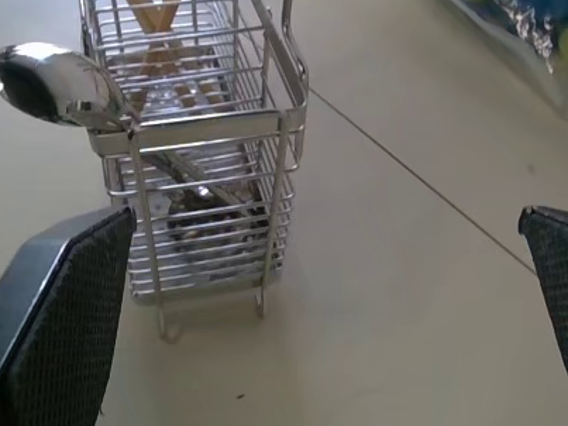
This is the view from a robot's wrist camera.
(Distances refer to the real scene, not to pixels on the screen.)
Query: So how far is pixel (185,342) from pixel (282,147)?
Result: about 131 millimetres
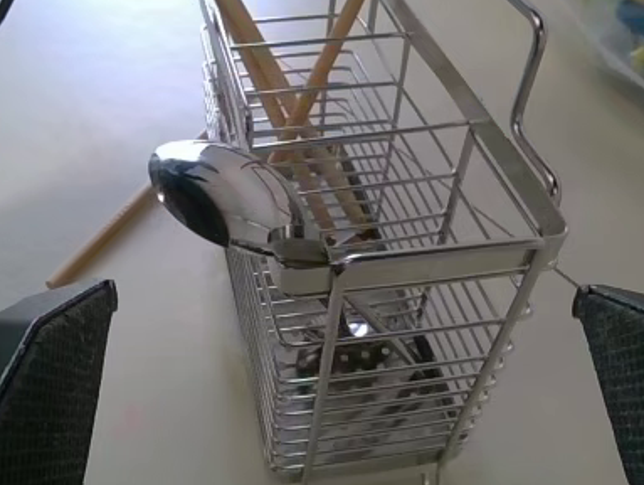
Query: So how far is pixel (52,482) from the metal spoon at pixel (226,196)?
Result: about 107 millimetres
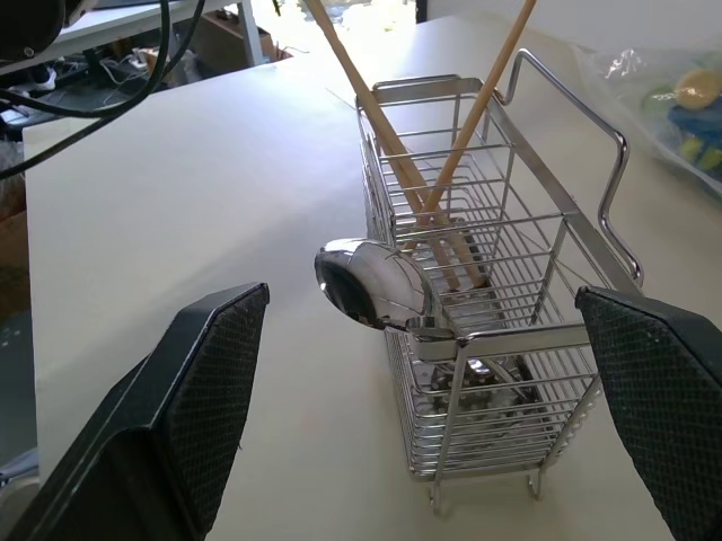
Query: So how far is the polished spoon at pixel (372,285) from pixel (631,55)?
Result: about 498 millimetres
